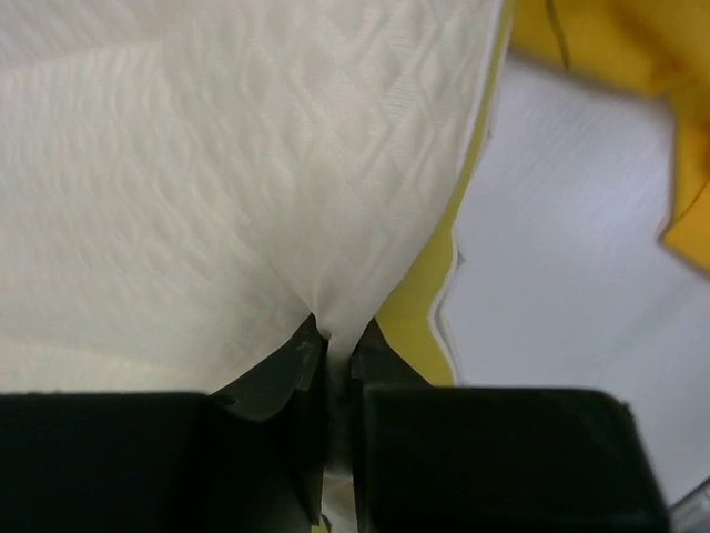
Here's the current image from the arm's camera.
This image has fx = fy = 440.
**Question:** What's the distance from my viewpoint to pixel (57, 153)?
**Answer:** 23.5cm.

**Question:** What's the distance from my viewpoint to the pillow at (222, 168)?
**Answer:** 21.2cm.

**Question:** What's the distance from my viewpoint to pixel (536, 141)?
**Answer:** 23.8cm.

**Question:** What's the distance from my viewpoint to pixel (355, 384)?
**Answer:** 8.6cm.

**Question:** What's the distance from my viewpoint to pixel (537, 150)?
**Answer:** 23.9cm.

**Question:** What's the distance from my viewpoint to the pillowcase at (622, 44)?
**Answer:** 20.7cm.

